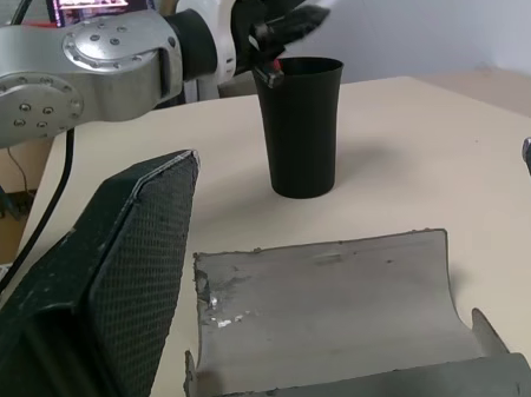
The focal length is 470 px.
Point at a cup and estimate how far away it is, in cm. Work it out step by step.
Location: (290, 166)
Edges: (263, 124), (335, 130)
Span in pixels = √((335 - 263)² + (130 - 124)²) = 72 px
Real span ≈ 6.3 cm
Distance = focal length × real span / span in pixels = 470 × 6.3 / 72 = 41.1 cm
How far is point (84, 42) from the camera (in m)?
0.271
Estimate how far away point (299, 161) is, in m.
0.404
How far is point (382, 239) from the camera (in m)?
0.267
